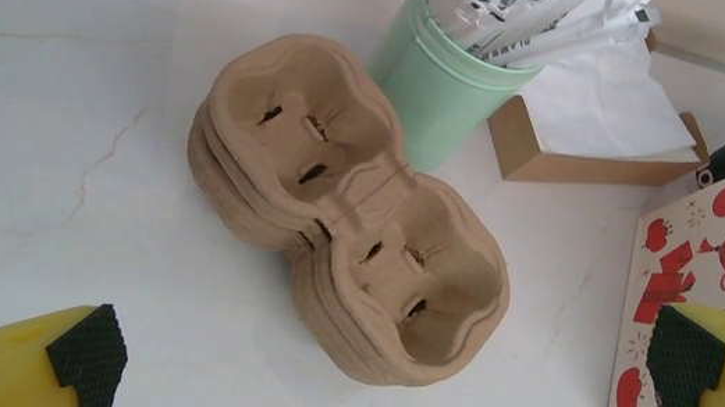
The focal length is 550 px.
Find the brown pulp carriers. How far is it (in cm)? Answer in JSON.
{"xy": [345, 213], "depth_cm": 31.3}
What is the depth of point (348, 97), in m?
0.353
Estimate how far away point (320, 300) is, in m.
0.308
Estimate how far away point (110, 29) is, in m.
0.427
